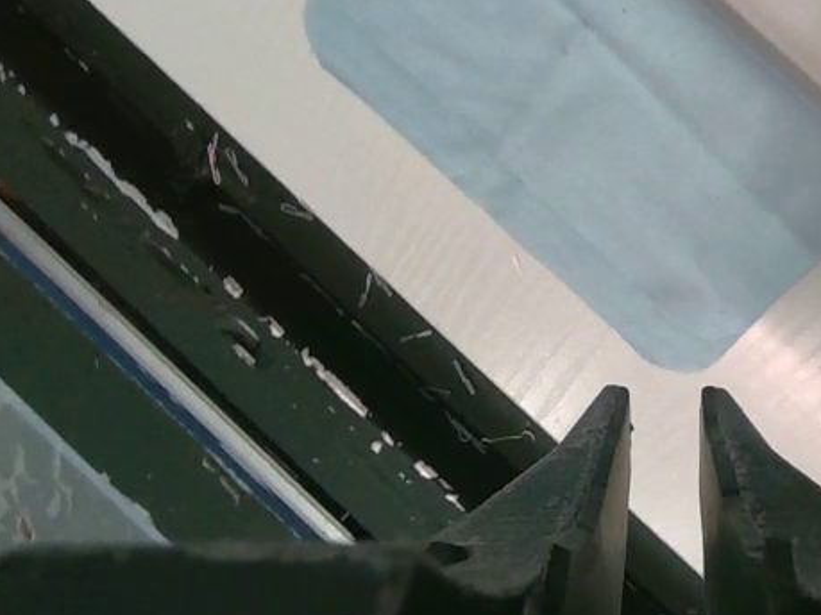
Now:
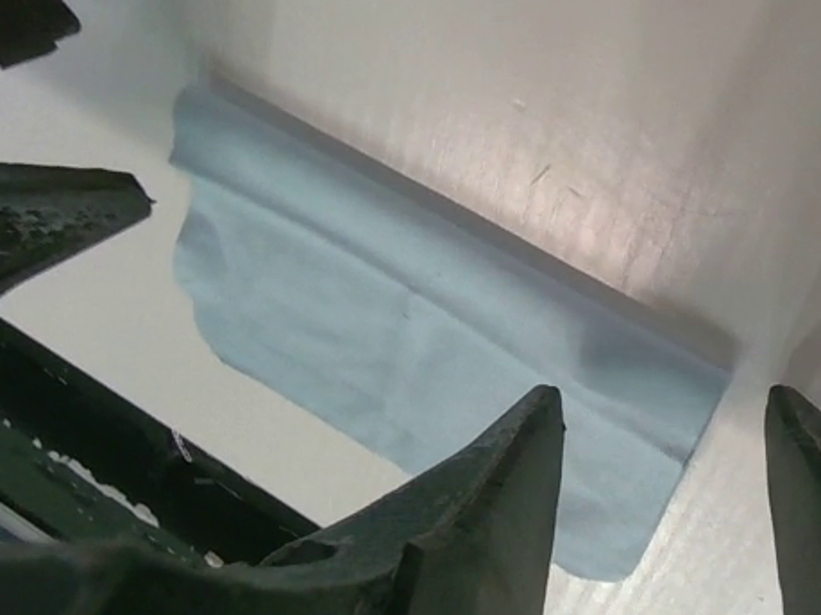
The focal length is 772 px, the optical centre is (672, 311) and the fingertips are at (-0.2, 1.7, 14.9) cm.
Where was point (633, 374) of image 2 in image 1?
[797, 160]
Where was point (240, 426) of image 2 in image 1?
[313, 142]
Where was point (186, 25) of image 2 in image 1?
out of view
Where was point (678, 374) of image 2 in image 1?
out of view
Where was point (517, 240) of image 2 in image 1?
out of view
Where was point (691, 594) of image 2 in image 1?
[765, 396]
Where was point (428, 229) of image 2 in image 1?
out of view
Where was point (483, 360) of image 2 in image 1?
[636, 115]
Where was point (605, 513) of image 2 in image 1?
[705, 299]
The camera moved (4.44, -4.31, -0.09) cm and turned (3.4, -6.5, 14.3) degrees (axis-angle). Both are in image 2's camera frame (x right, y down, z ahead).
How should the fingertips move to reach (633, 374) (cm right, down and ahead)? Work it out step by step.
In image 1: (797, 160)
Lens distortion: small
With the camera's turn undone = (797, 160) rotated by (-3.4, 6.5, -14.3) degrees = (850, 167)
Parallax in x = 850 − 633 = 217 px
Pixels from centre = 850 − 672 = 178 px
Depth = (focal length × move right − pixels from centre × move ahead) ÷ parallax = (772 × 4.44 − 178 × (-0.09)) ÷ 217 = (3427.68 − (-16.02)) ÷ 217 = 3443.7 ÷ 217 = 15.9 cm
Right of the camera = (x − centre x) × depth ÷ focal length = (633 − 672) × 15.9 ÷ 772 = -0.8 cm
Down from the camera = (y − centre y) × depth ÷ focal length = (374 − 311) × 15.9 ÷ 772 = 1.3 cm
From the fingertips = (right, down, depth) − fingertips = (-0.8, 1.3, 15.9) − (-0.2, 1.7, 14.9) = (-0.6, -0.4, 1.0) cm
Is that point where the fingertips would close? maybe
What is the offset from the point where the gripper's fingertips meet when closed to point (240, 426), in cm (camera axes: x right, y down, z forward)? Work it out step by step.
In image 1: (313, 142)
Lens distortion: small
With the camera's turn undone = (313, 142) rotated by (-3.4, 6.5, -14.3) degrees = (393, 274)
Parallax in x = 393 − 240 = 153 px
Pixels from centre = 393 − 672 = -279 px
Depth = (focal length × move right − pixels from centre × move ahead) ÷ parallax = (772 × 4.44 − (-279) × (-0.09)) ÷ 153 = (3427.68 − 25.11) ÷ 153 = 3402.57 ÷ 153 = 22.2 cm
Right of the camera ≈ -12.6 cm
Down from the camera ≈ 3.3 cm
From the fingertips = (right, down, depth) − fingertips = (-12.6, 3.3, 22.2) − (-0.2, 1.7, 14.9) = (-12.4, 1.6, 7.3) cm
Is that point where the fingertips would close? no
